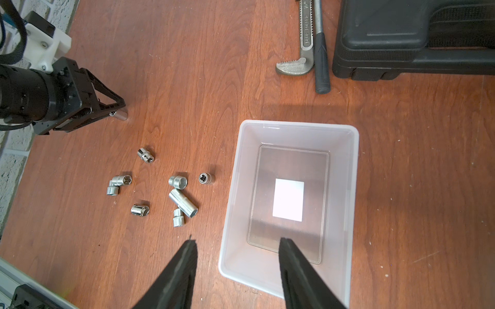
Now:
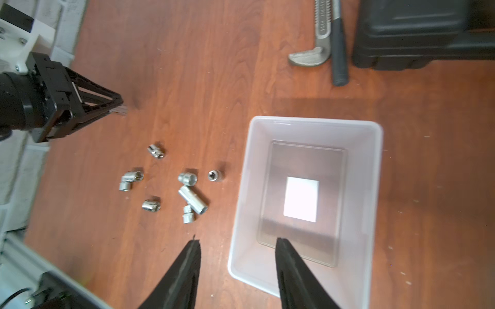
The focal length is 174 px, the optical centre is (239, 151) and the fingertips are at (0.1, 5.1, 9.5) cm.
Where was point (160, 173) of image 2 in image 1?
[150, 177]
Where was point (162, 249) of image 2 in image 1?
[150, 255]
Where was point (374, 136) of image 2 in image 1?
[353, 139]
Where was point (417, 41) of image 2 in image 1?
[387, 56]
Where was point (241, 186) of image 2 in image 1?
[231, 188]
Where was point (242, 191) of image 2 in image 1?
[232, 193]
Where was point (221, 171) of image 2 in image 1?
[211, 174]
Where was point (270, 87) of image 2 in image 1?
[258, 94]
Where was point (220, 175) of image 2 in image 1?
[211, 178]
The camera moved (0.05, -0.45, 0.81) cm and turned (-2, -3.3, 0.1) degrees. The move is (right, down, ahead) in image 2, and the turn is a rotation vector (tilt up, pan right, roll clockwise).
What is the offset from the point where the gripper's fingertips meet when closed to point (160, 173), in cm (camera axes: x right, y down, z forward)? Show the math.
Match in image 1: (150, 177)
Lens distortion: small
With the camera's turn undone = (150, 177) rotated by (2, 3.3, -0.1) degrees = (163, 170)
Parallax in x = 163 - 160 = 3 px, too small to triangulate
Depth ≈ 30.9 cm
Right of the camera ≈ -14.0 cm
Down from the camera ≈ 3.6 cm
From the fingertips = (right, down, depth) - fingertips = (-14.0, 3.6, 30.9) - (0.1, 5.1, 9.5) = (-14.1, -1.5, 21.4) cm
Between the fingers? no
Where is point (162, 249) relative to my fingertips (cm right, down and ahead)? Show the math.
Match in image 1: (150, 255)
Lens distortion: small
With the camera's turn undone = (150, 255) rotated by (2, 3.3, -0.1) degrees = (164, 244)
Parallax in y = 244 - 249 = -5 px, too small to triangulate
Depth ≈ 28.0 cm
Right of the camera ≈ -12.4 cm
Down from the camera ≈ 14.7 cm
From the fingertips = (right, down, depth) - fingertips = (-12.4, 14.7, 28.0) - (0.1, 5.1, 9.5) = (-12.5, 9.6, 18.5) cm
Between the fingers? no
